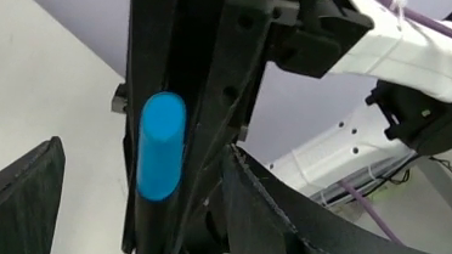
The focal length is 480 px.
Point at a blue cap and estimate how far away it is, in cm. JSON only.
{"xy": [164, 113], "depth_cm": 16.8}
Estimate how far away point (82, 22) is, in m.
0.874
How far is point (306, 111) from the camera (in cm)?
87.8
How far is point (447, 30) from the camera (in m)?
0.418
